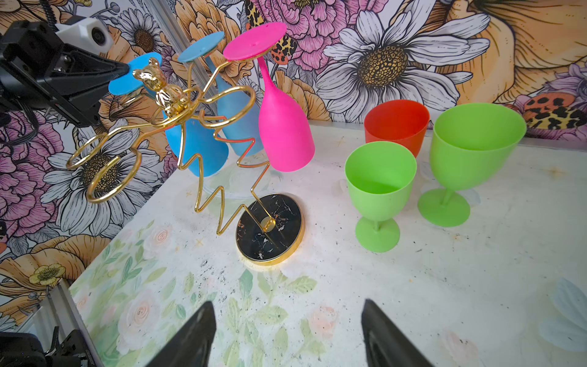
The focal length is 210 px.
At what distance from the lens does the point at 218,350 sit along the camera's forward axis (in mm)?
354

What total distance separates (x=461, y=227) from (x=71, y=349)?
2.631 feet

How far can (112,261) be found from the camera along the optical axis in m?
0.569

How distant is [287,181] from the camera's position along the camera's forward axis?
52.4 cm

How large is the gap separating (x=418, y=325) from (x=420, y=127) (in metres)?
0.265

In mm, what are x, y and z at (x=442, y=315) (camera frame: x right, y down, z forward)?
(216, 158, 287)

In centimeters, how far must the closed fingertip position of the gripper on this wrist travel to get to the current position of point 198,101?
21.1

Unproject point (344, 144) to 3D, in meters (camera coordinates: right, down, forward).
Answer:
(0.146, -0.119, 0.530)

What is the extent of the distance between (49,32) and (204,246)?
397 millimetres

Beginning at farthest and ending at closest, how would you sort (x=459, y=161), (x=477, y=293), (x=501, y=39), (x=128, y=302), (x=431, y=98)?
(x=128, y=302) > (x=431, y=98) > (x=501, y=39) > (x=477, y=293) > (x=459, y=161)

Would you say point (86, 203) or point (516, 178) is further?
point (86, 203)

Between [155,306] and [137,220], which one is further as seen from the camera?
[137,220]

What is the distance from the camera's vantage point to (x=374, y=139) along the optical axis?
11.45 inches

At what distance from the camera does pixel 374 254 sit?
35.9cm

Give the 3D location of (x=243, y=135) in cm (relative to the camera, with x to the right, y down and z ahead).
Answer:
(-7.8, -9.6, 36.3)

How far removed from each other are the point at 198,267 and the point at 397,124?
18.82 inches

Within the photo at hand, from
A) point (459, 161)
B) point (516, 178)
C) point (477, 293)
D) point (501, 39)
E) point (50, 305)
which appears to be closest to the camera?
point (459, 161)

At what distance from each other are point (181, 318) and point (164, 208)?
1.076 ft

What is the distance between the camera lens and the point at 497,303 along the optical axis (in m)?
0.275

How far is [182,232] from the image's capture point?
541 millimetres

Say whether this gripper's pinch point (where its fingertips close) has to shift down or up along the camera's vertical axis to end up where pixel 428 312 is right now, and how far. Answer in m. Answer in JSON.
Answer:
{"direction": "down", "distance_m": 0.107}

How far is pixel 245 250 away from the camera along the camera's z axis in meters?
0.424

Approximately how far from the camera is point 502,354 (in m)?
0.249

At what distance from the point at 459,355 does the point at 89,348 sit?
0.678 m

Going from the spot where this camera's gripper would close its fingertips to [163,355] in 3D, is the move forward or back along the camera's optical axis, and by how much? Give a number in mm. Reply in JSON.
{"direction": "back", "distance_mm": 29}

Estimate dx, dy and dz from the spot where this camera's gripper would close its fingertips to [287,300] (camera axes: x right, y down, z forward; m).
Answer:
(0.000, 0.125, 0.270)

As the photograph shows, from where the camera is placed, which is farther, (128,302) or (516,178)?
(128,302)
